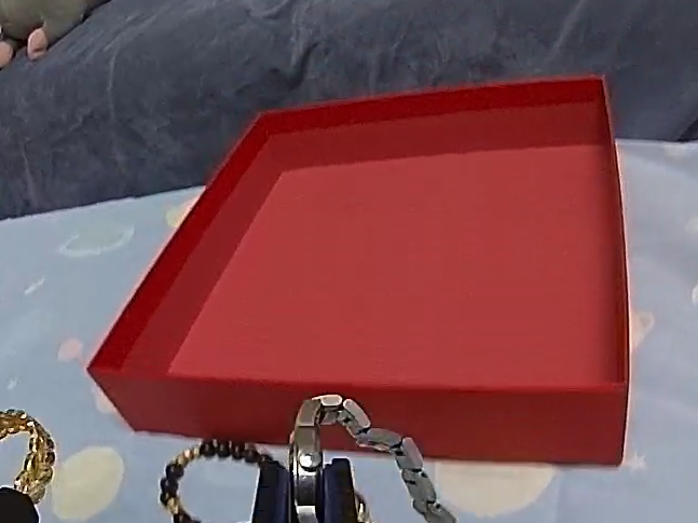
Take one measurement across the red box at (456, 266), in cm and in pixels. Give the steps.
Actual size ≈ 25.3 cm
Opposite edges: (155, 258), (627, 272)
Apparent size = √((627 - 155)² + (272 - 258)²) = 472 px
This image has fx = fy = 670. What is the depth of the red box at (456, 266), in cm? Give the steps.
Depth = focal length · actual size / apparent size = 670 · 25.3 / 472 = 35.9 cm
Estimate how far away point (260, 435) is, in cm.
29.9
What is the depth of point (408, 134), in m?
0.432
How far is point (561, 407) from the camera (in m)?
0.221
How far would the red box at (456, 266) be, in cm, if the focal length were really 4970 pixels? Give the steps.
Depth = focal length · actual size / apparent size = 4970 · 25.3 / 472 = 266.4 cm
